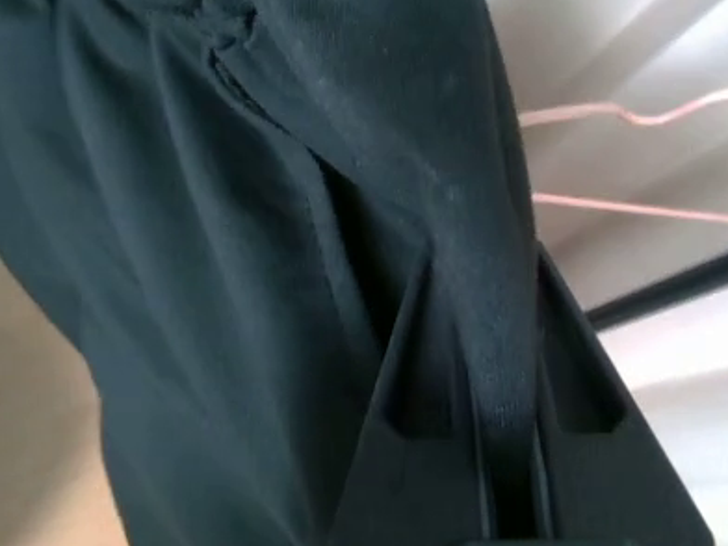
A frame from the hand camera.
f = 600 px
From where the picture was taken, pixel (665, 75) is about 53.4 cm away.
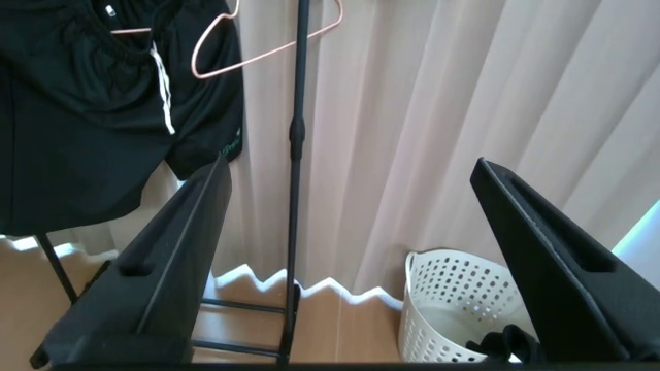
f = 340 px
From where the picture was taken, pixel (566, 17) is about 68.2 cm away.
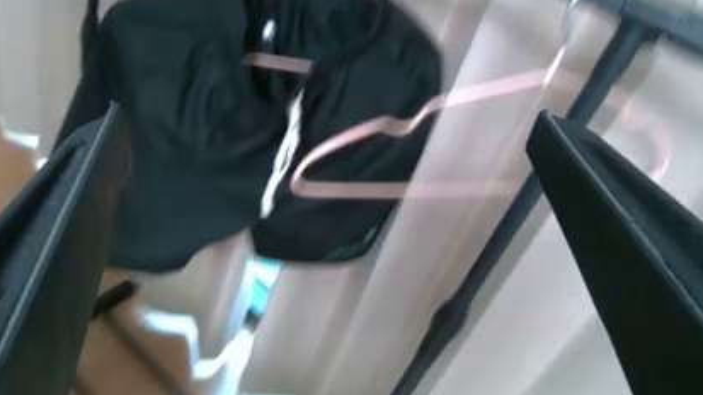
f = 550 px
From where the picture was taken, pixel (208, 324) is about 135.5 cm away.
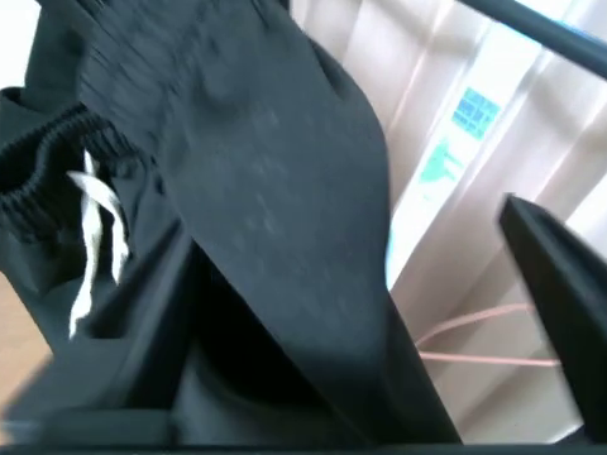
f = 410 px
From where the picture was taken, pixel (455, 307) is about 77.5 cm away.
